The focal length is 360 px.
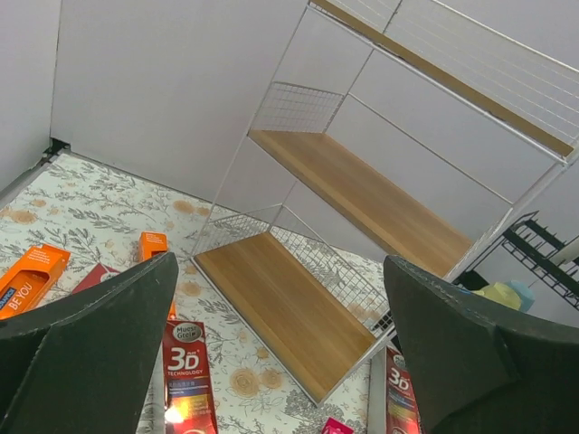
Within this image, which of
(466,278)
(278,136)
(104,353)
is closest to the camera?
(104,353)

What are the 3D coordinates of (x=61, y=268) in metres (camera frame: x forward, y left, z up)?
(0.458, 0.288, -0.064)

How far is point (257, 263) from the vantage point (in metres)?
0.629

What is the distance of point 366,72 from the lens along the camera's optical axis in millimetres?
622

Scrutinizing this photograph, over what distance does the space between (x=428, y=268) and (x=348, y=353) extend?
258 mm

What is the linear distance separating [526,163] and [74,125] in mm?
903

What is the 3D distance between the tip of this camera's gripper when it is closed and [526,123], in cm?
26.4

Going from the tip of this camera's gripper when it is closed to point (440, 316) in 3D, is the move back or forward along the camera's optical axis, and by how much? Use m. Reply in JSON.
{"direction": "back", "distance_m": 0.052}

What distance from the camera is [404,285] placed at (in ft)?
0.412

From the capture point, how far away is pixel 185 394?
374 mm

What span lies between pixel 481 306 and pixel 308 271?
0.593 metres

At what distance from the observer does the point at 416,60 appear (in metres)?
0.327

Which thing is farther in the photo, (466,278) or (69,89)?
(466,278)

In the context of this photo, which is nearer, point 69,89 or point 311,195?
point 69,89

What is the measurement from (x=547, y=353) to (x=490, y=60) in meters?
0.705

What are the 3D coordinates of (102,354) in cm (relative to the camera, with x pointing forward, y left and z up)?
(9.0, 4.6, -3.5)

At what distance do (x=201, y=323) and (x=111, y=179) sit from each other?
361 mm

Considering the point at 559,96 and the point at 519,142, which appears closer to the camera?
the point at 559,96

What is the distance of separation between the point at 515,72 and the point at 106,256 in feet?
2.465

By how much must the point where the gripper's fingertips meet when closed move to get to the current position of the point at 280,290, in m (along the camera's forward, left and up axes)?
(0.452, 0.003, -0.101)

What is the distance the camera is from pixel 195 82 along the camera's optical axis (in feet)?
2.038

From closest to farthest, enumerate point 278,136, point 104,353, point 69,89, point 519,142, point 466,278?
point 104,353 < point 278,136 < point 69,89 < point 519,142 < point 466,278

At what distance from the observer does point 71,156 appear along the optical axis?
0.652m

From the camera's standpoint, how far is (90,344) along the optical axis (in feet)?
0.276

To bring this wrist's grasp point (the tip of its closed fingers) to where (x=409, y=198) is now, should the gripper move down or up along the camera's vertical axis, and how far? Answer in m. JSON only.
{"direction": "up", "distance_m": 0.050}

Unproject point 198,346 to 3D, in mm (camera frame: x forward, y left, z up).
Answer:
(424, 100, -151)

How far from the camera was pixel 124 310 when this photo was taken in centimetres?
10.2
